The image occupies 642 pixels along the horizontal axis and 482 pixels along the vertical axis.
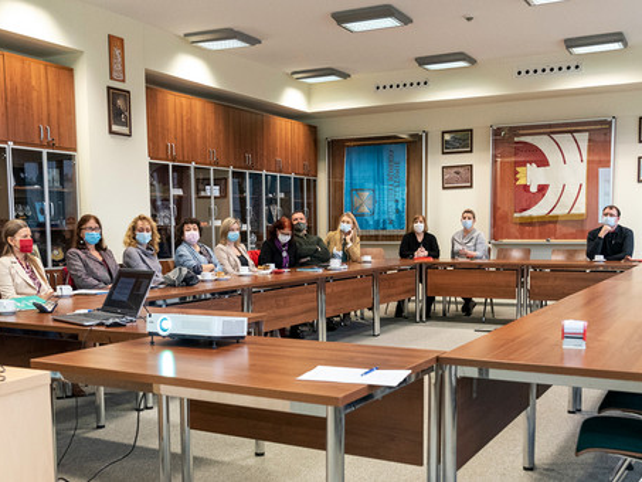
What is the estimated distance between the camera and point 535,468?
9.56 ft

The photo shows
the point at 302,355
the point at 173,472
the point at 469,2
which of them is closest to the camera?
the point at 302,355

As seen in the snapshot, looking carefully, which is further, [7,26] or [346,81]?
[346,81]

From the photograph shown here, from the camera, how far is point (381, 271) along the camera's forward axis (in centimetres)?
667

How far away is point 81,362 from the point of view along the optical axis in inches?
79.7

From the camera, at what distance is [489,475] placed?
2832 mm

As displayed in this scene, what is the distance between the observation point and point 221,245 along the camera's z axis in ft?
19.8

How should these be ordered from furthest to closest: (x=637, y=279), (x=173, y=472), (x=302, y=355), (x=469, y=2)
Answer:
1. (x=469, y=2)
2. (x=637, y=279)
3. (x=173, y=472)
4. (x=302, y=355)

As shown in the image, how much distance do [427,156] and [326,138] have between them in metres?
1.75

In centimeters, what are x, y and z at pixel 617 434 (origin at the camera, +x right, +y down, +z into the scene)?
(98, 64, 209)

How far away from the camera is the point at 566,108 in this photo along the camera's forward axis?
8.76m

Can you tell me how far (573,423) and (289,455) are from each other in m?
1.64

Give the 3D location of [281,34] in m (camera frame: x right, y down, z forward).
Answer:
(-0.45, -2.34, 7.10)

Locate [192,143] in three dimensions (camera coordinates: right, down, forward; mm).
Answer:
(-1546, -1163, 7483)

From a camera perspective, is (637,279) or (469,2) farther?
(469,2)

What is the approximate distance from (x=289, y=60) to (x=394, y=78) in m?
1.73

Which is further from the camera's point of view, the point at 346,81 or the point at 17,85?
the point at 346,81

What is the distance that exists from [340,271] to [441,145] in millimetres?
4309

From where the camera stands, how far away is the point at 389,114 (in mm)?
9968

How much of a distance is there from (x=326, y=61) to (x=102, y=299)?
18.3ft

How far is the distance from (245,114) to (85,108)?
2.77 meters

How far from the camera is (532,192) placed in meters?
8.97

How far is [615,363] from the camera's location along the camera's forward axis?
6.10 ft
